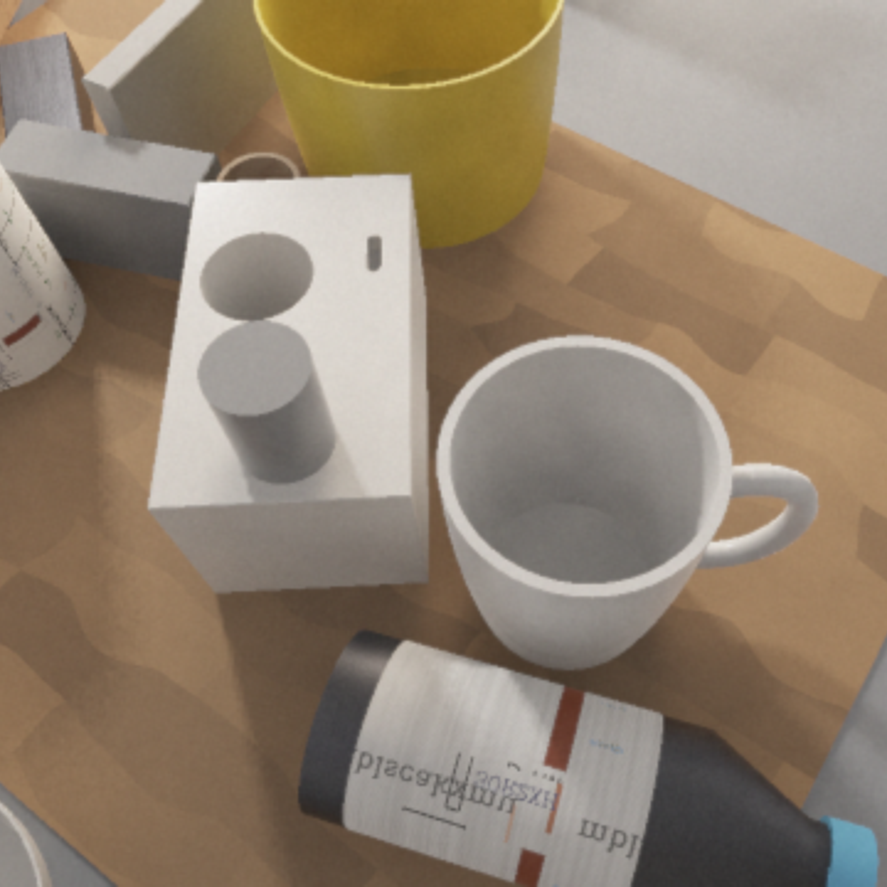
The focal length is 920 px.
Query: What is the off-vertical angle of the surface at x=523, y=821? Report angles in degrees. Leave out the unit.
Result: 58
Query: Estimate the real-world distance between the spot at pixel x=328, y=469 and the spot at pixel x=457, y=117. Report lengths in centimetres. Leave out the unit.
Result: 16.4
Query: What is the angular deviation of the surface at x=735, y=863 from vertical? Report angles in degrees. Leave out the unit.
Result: 55
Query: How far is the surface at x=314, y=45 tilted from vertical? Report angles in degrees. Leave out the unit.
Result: 4
